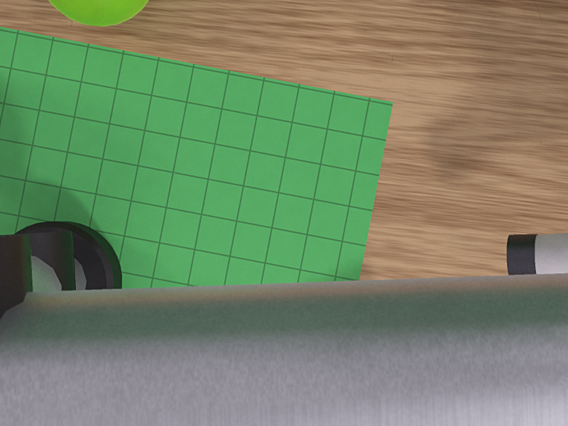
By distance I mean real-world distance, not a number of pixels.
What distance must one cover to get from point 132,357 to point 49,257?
0.32 meters

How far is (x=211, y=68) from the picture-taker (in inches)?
21.03

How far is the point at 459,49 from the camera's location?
535 mm

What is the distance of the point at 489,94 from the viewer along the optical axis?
1.754 feet

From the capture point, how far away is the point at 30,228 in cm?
49.9

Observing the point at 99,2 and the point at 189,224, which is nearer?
the point at 99,2

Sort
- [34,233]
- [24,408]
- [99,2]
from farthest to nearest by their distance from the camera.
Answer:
[99,2]
[34,233]
[24,408]

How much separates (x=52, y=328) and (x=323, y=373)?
5.1 centimetres

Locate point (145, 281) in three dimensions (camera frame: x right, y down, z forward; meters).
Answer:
(-0.103, 0.051, 0.533)

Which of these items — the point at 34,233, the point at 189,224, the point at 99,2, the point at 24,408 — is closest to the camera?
the point at 24,408

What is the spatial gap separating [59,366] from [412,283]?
0.07m

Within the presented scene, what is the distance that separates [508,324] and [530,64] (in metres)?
0.44

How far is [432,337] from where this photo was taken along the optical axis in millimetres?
137

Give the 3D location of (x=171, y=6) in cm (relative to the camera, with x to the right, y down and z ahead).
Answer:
(-8.5, -15.6, 53.5)

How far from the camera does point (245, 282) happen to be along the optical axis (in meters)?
0.53

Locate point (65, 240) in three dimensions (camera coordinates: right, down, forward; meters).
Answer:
(-0.134, 0.017, 0.436)

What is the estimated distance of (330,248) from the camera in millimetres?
533

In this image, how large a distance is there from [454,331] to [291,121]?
40.7cm

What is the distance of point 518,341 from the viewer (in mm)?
139

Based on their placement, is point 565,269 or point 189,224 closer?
point 565,269

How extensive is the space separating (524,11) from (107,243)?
357 millimetres

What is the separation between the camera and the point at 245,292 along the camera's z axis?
14.6cm
